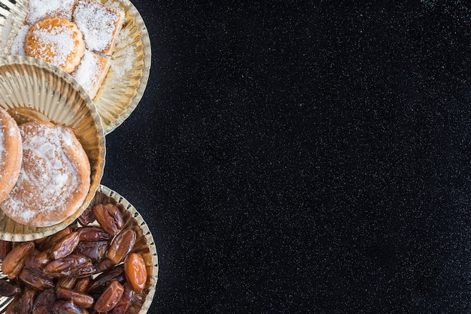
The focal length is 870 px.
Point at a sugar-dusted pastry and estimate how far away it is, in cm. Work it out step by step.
Location: (56, 42)
Edges: (28, 31), (83, 53)
Apparent size = √((83 - 28)² + (53 - 31)²) = 59 px
Real size ≈ 5.3 cm
Distance from the camera = focal length × real size / apparent size = 870 × 5.3 / 59 = 78.2 cm
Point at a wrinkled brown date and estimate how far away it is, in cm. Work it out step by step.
Location: (71, 266)
Edges: (44, 268), (93, 265)
Apparent size = √((93 - 44)² + (268 - 265)²) = 49 px
Real size ≈ 4.3 cm
Distance from the camera = focal length × real size / apparent size = 870 × 4.3 / 49 = 76.3 cm
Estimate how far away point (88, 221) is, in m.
0.791
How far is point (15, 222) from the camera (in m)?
0.732
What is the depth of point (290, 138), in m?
0.862
